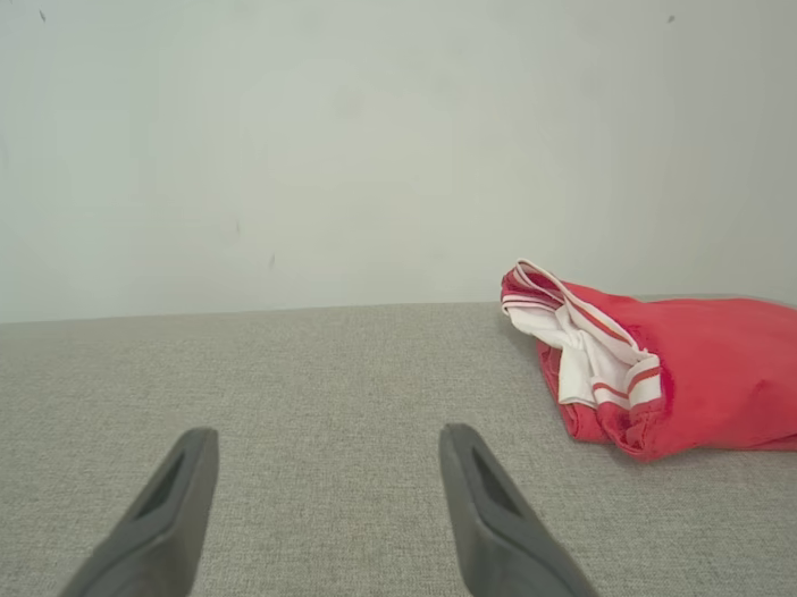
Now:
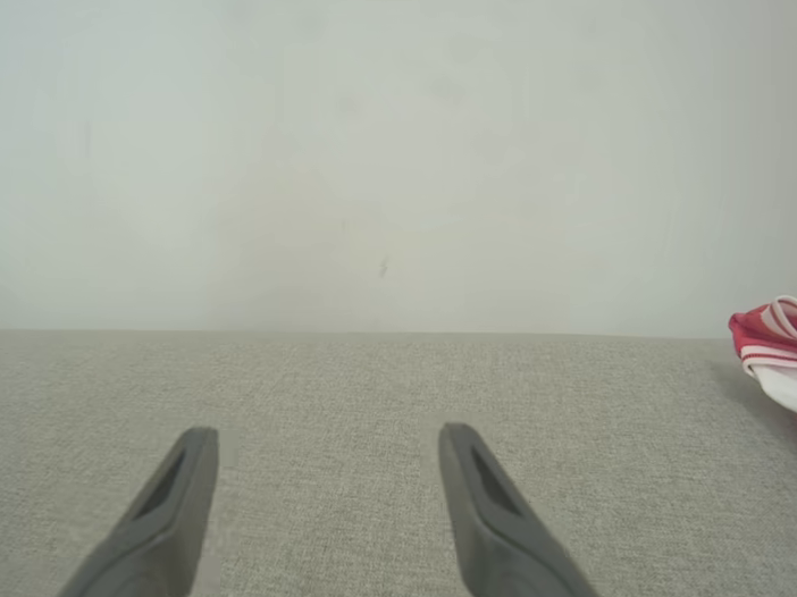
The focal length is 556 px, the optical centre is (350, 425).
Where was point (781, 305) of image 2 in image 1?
[521, 266]
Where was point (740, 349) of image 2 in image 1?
[503, 297]
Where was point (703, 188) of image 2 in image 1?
[510, 188]
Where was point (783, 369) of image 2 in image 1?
[526, 308]
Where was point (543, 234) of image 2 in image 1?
[395, 228]
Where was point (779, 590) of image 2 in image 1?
[491, 431]
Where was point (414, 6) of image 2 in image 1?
[275, 49]
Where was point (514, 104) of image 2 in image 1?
[361, 126]
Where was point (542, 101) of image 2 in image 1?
[382, 123]
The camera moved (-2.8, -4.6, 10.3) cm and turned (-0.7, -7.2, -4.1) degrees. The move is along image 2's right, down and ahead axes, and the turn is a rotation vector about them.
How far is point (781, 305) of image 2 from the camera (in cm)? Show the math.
Same point in image 1: (521, 266)
Lens distortion: too large to triangulate
Depth ≈ 24.4 cm
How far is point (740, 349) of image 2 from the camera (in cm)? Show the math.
Same point in image 1: (503, 297)
Lens distortion: small
Without the rotation = (503, 297) rotated by (0.7, 7.2, 4.1) degrees = (591, 298)
Parallax in x = 591 - 740 = -149 px
Pixels from centre = 591 - 350 = 241 px
Depth = (focal length · move right - pixels from centre · move ahead) / parallax = (556 · (-2.8) - 241 · 10.3) / (-149) = (-1556.8 - 2482.3) / (-149) = -4039.1 / (-149) = 27.1 cm
